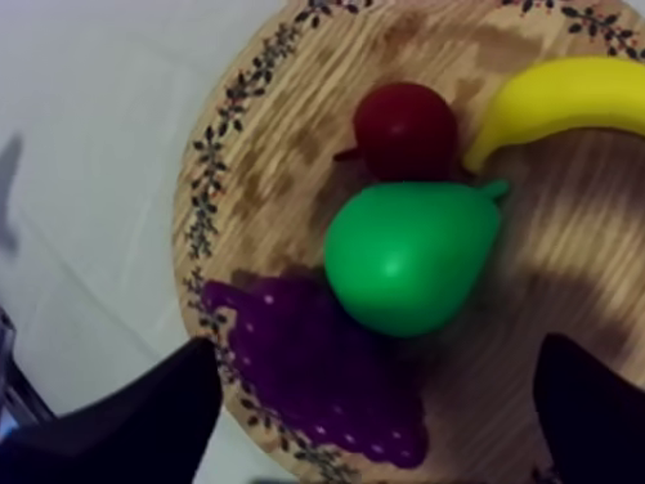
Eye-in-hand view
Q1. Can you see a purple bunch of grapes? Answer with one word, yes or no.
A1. Yes

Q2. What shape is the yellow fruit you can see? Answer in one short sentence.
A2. It is long and curved.

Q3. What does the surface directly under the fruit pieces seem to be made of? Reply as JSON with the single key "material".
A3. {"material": "wood"}

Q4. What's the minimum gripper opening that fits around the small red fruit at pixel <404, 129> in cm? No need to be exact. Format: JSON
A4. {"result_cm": 5}

